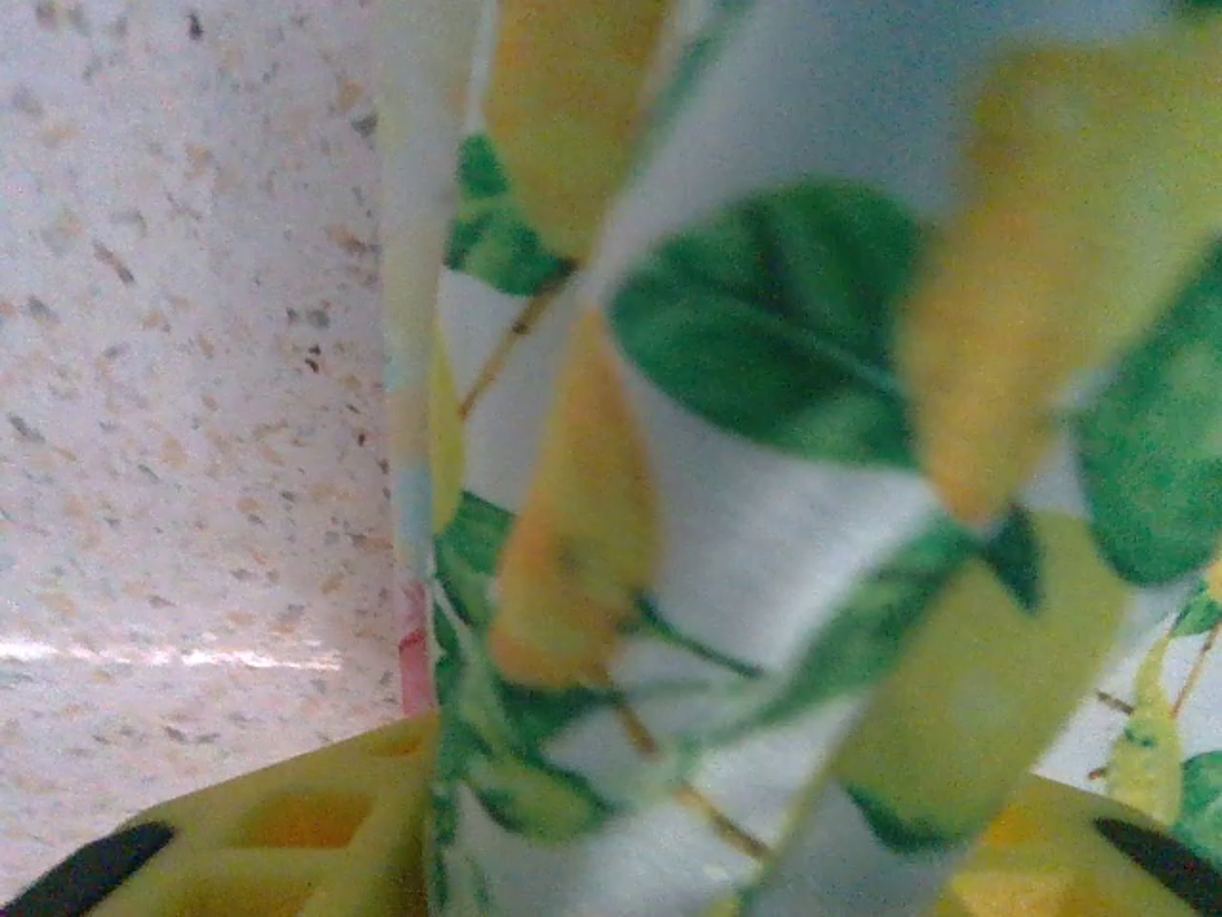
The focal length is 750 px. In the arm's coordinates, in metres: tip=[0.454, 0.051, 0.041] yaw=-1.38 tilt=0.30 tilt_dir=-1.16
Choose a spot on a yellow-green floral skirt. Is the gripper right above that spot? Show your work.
Yellow-green floral skirt: at (764, 480)
Going straight down, the gripper lands at: (575, 625)
Gap right in the image ≈ 0.000 m
Gap up in the image ≈ 0.049 m
Image right, in the arm's axes = (cos(yaw), sin(yaw)) = (cos(-1.38), sin(-1.38)) = (0.190, -0.982)
Image up, in the arm's axes = (-sin(yaw), cos(yaw)) = (0.982, 0.190)
Move = gap right × image right + gap up × image up = 0.000 × (0.190, -0.982) + 0.049 × (0.982, 0.190) = (0.048, 0.009) m
Target = tip + move = (0.454, 0.051) + (0.048, 0.009) = (0.502, 0.060) m
Distance to move = √(0.048² + 0.009²) = 0.049 m
Lined up (within 0.02 m)? 0.049 ≥ 0.02, so no
